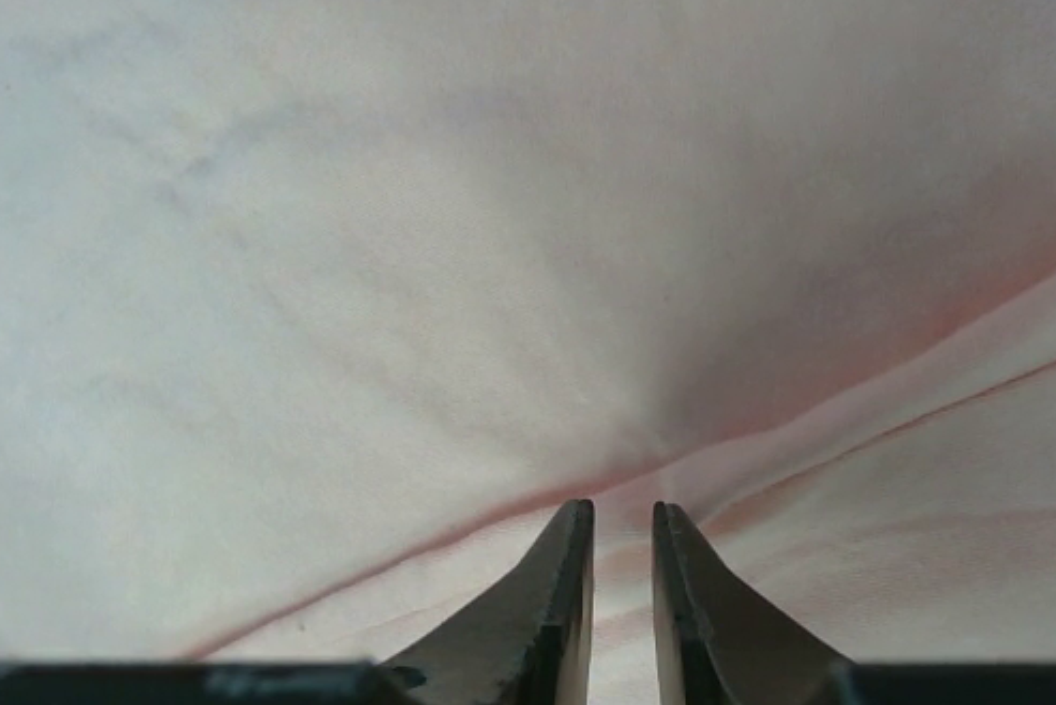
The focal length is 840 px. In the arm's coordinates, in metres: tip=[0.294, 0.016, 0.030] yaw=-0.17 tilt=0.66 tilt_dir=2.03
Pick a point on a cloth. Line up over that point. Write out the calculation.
Cloth: pixel (862, 223)
Where the gripper would land: (659, 483)
Gap right in the image ≈ 0.035 m
Gap up in the image ≈ 0.052 m
Image right, in the arm's axes = (cos(yaw), sin(yaw)) = (cos(-0.17), sin(-0.17)) = (0.986, -0.169)
Image up, in the arm's axes = (-sin(yaw), cos(yaw)) = (0.169, 0.986)
Move = gap right * image right + gap up * image up = 0.035 * (0.986, -0.169) + 0.052 * (0.169, 0.986) = (0.043, 0.045) m
Goal = tip + move = (0.294, 0.016) + (0.043, 0.045) = (0.337, 0.061) m
Distance to move = sqrt(0.043^2 + 0.045^2) = 0.062 m
Lined up already (within 0.02 m)? 0.062 >= 0.02, so no
